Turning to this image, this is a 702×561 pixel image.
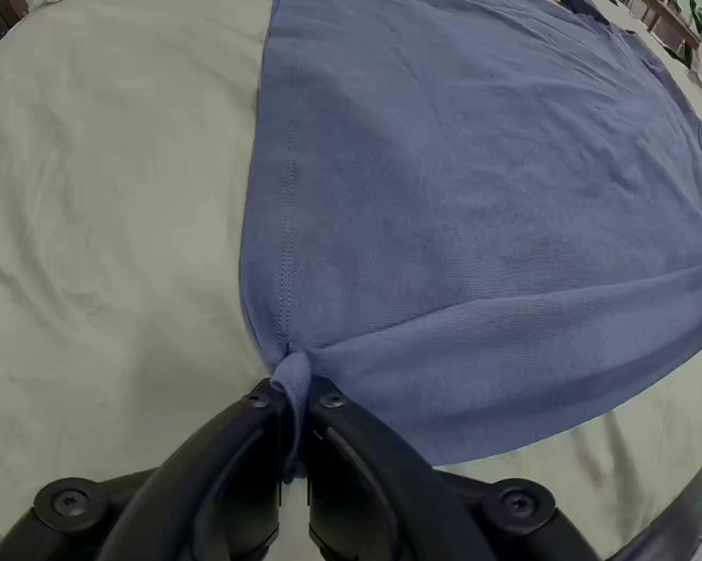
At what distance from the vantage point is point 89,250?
11.8 centimetres

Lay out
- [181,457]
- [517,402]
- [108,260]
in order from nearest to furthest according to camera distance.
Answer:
[181,457]
[108,260]
[517,402]

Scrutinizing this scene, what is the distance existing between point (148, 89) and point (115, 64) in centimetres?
6.5

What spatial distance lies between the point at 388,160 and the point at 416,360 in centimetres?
10.2

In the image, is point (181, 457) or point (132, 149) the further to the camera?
point (132, 149)

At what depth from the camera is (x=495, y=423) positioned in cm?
15.3

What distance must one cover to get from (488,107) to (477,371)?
175 millimetres

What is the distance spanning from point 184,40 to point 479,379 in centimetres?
30.1

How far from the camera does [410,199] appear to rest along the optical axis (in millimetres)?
154

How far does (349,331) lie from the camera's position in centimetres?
13.7

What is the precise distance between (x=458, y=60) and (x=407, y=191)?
135 millimetres

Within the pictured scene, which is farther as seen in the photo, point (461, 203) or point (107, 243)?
point (461, 203)

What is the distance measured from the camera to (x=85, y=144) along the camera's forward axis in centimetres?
12.6

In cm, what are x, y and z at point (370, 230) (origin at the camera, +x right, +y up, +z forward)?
(1.0, 2.4, 14.8)

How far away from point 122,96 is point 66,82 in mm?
92

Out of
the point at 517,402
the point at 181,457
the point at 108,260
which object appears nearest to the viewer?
the point at 181,457

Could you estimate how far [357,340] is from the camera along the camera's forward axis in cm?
13.7

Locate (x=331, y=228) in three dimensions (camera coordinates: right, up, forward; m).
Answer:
(-0.009, 0.025, 0.144)

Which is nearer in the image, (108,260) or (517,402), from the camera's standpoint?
(108,260)

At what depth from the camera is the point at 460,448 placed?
0.486 ft

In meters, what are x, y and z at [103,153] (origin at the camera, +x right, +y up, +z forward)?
(-0.143, 0.073, 0.127)

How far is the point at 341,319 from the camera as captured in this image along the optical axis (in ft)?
0.448

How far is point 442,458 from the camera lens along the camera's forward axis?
0.145 metres
